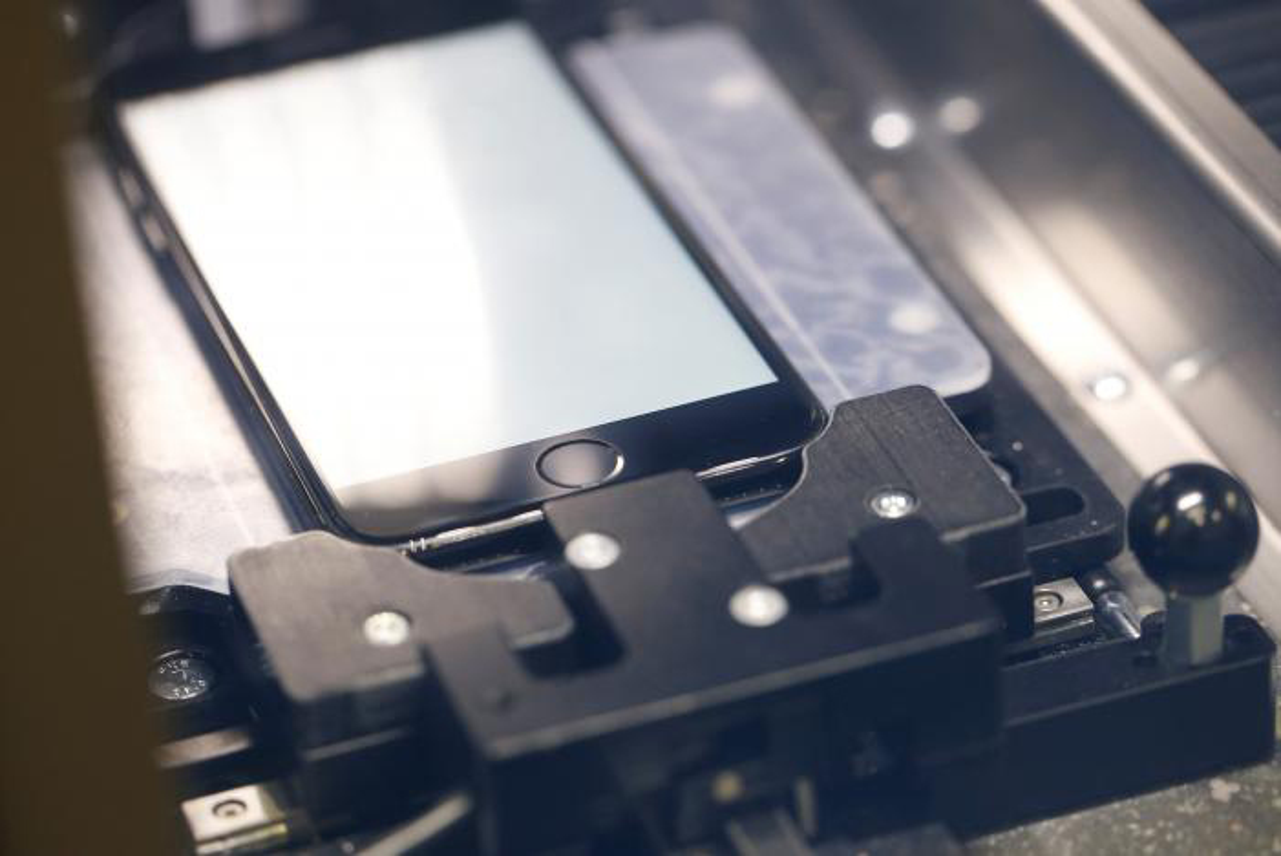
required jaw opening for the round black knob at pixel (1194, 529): 1.6 centimeters
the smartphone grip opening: 7.4 centimeters
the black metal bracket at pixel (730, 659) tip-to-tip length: 12.3 centimeters
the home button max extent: 1.1 centimeters
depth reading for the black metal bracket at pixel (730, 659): 44.8 centimeters
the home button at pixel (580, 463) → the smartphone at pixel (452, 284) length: 5.3 centimeters
